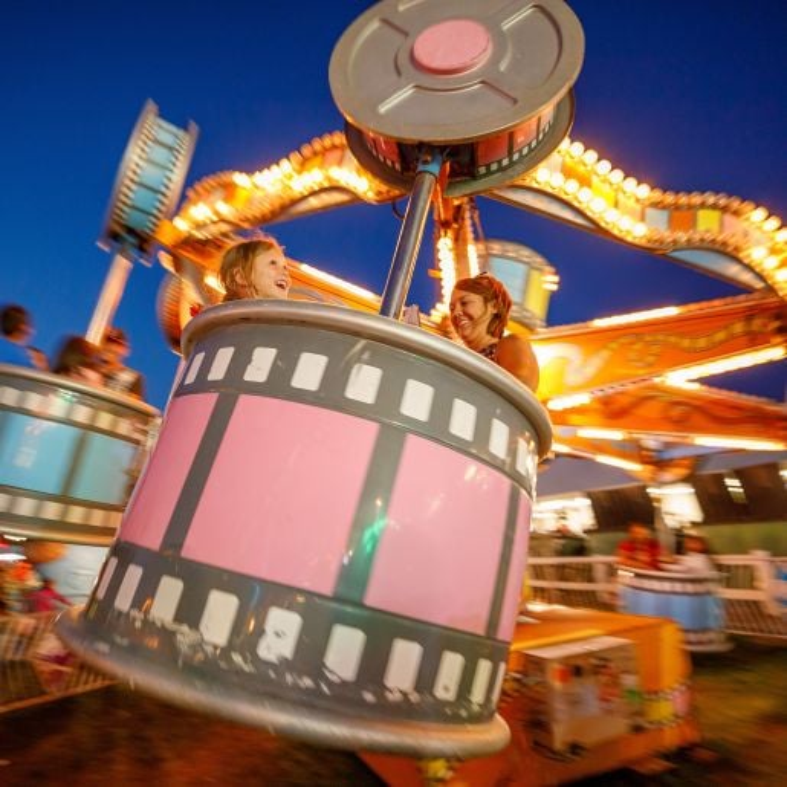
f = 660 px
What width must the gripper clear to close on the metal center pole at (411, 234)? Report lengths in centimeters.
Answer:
Approximately 8.3 centimeters
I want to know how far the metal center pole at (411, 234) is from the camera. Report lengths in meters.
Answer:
Approximately 2.312 meters
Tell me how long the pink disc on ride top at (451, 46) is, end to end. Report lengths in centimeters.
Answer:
Approximately 28.5 centimeters
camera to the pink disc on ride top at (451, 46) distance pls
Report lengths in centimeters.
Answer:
Approximately 235.3 centimeters
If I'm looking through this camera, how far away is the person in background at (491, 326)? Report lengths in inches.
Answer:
Approximately 104.7 inches
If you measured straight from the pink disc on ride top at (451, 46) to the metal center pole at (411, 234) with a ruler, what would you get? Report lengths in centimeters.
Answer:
Approximately 69.9 centimeters
